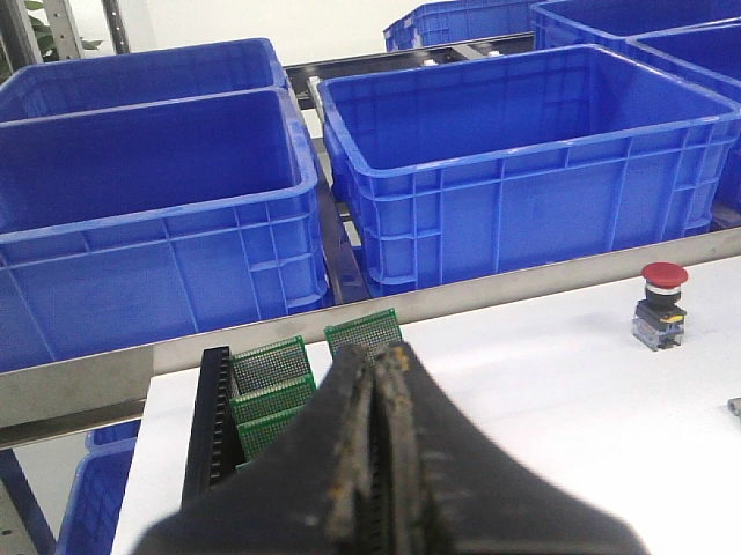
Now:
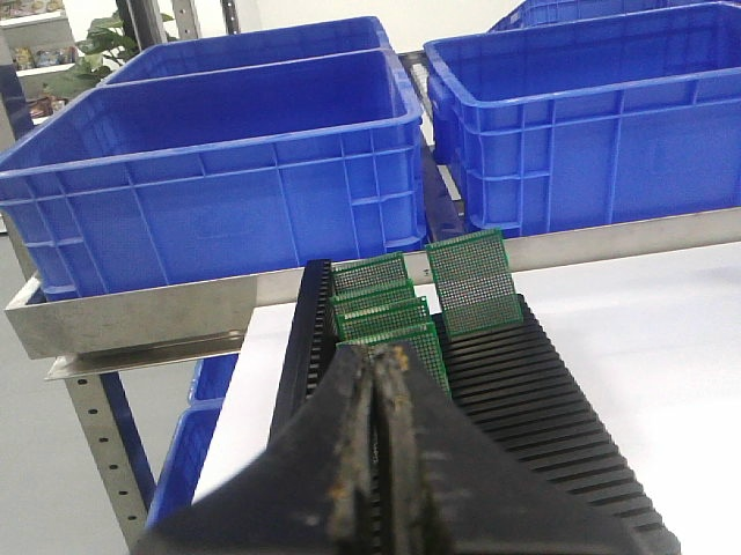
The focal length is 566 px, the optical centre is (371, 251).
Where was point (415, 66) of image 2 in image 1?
[311, 79]
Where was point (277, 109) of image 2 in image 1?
[167, 149]
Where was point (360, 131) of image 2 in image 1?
[255, 202]
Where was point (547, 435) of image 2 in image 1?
hidden
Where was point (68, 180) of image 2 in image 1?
out of view
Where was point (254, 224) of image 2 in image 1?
[147, 295]
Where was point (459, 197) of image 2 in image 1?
[358, 241]
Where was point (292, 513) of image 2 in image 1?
on the gripper
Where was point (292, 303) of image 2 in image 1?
[192, 371]
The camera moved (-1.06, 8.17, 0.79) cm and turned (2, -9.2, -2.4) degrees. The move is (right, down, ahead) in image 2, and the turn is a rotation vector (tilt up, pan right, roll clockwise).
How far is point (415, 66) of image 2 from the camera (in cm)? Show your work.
Same point in image 1: (311, 79)
Lens distortion: small
Corrected for the turn = (311, 79) rotated by (-2, 9.2, 2.4) degrees = (409, 100)
Parallax in y = 100 - 66 = 34 px
Pixels from centre = 100 - 251 = -151 px
Depth = (focal length × move down - pixels from centre × move ahead) / parallax = (566 × 8.17 - (-151) × 0.79) / 34 = (4624.22 - (-119.29)) / 34 = 4743.51 / 34 = 139.5 cm
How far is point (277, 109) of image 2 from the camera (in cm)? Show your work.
Same point in image 1: (167, 149)
Lens distortion: small
Corrected for the turn = (167, 149) rotated by (-2, 9.2, 2.4) degrees = (269, 167)
Parallax in y = 167 - 109 = 58 px
Pixels from centre = 167 - 251 = -84 px
Depth = (focal length × move down - pixels from centre × move ahead) / parallax = (566 × 8.17 - (-84) × 0.79) / 58 = (4624.22 - (-66.36)) / 58 = 4690.58 / 58 = 80.9 cm
